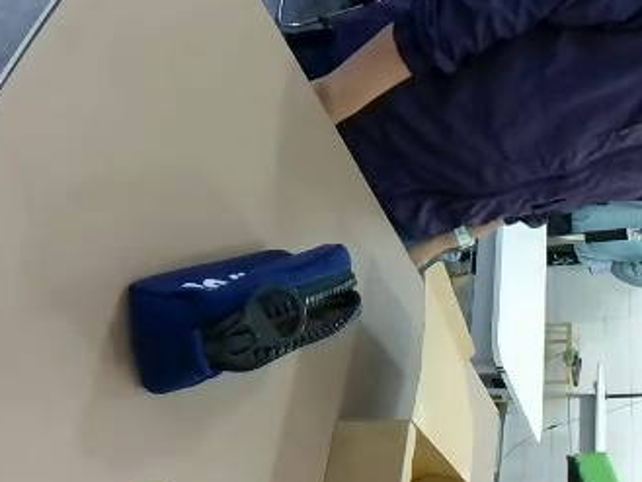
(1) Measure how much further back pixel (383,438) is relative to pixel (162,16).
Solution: 6.8 inches
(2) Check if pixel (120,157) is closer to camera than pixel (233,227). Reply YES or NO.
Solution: YES
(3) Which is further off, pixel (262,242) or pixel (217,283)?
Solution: pixel (262,242)
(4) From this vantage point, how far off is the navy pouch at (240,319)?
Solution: 16.8 inches
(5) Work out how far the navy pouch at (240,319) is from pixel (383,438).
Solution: 12.7 inches
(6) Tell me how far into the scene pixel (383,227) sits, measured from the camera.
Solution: 34.8 inches
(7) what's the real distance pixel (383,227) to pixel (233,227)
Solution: 13.2 inches
